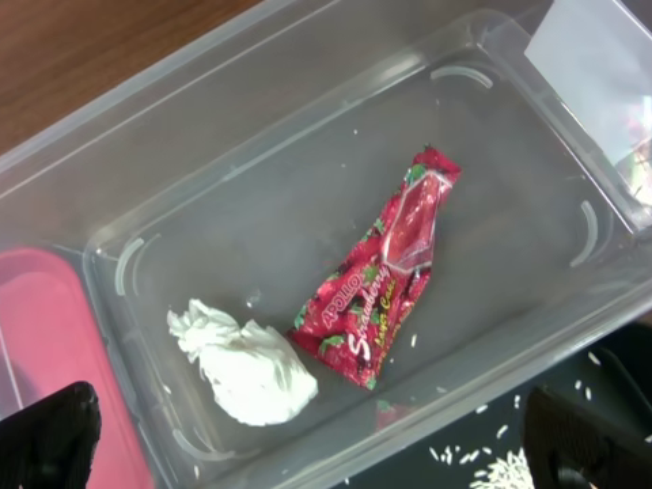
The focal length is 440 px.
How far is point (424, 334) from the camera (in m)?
0.247
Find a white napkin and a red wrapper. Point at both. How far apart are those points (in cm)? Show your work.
White napkin: pixel (242, 360), depth ≈ 21.5 cm
Red wrapper: pixel (382, 277), depth ≈ 24.4 cm
Difference in the image plane ≈ 8.2 cm
Depth difference = 24.4 − 21.5 = 2.9 cm
Distance = √(difference in the image plane² + depth difference²) = √(8.2² + 2.9²) = 8.7 cm
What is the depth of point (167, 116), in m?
0.221
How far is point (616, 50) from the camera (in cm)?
19.6
